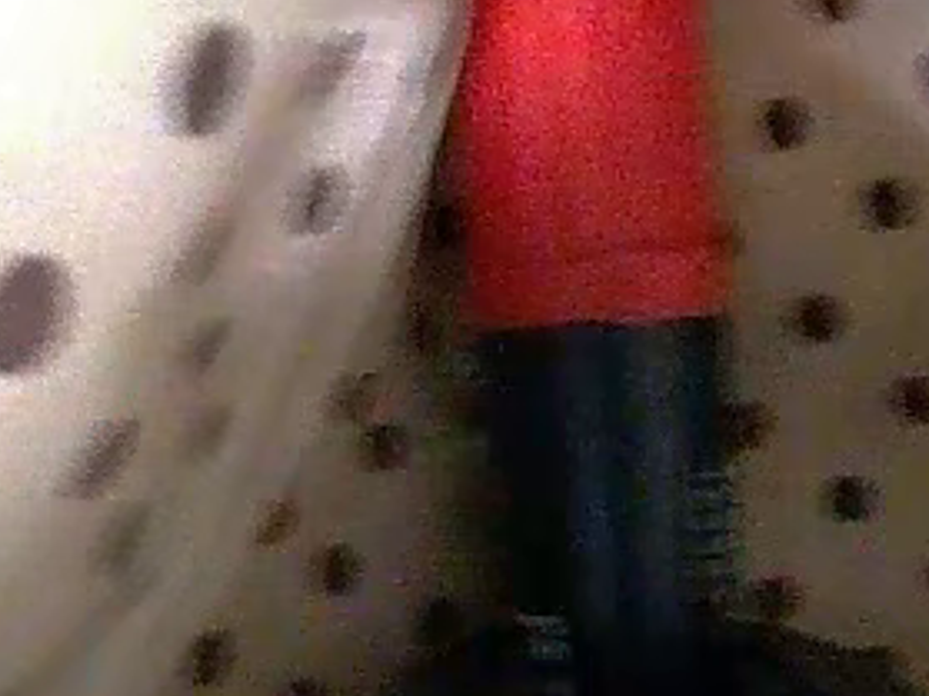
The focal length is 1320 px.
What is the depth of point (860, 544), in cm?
10.2
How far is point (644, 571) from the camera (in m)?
0.089
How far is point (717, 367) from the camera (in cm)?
9.0
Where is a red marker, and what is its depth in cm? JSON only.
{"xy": [581, 68], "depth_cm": 8.2}
